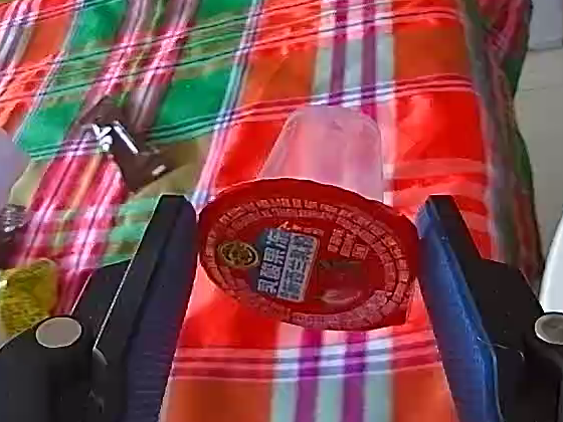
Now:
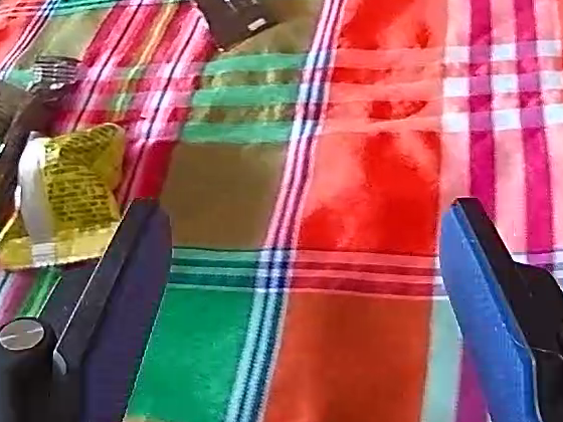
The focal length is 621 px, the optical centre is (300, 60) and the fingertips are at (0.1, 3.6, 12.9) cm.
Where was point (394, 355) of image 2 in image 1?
out of view
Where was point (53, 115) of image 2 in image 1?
[8, 251]
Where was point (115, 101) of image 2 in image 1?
[53, 239]
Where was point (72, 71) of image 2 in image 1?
[21, 216]
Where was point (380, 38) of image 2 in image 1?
[251, 175]
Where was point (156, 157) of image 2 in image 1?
[81, 283]
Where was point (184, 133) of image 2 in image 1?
[102, 262]
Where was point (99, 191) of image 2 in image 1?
[37, 310]
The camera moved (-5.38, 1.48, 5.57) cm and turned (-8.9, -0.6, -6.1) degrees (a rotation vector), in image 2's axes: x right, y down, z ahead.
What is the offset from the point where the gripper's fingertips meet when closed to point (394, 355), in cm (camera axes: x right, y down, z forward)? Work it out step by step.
In image 1: out of view, so can't triangulate
Depth ≈ 14.9 cm
Right of the camera ≈ 2.5 cm
Down from the camera ≈ 7.8 cm
From the fingertips = (right, down, depth) - fingertips = (2.5, 7.8, 14.9) - (0.1, 3.6, 12.9) = (2.4, 4.2, 2.0) cm
Would the fingertips close on that exact spot? no
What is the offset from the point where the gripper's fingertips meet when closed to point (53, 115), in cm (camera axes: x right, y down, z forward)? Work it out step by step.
In image 1: (8, 251)
Lens distortion: too large to triangulate
Depth ≈ 24.5 cm
Right of the camera ≈ -10.3 cm
Down from the camera ≈ 2.3 cm
From the fingertips = (right, down, depth) - fingertips = (-10.3, 2.3, 24.5) - (0.1, 3.6, 12.9) = (-10.4, -1.3, 11.6) cm
Would the fingertips close on that exact spot? no
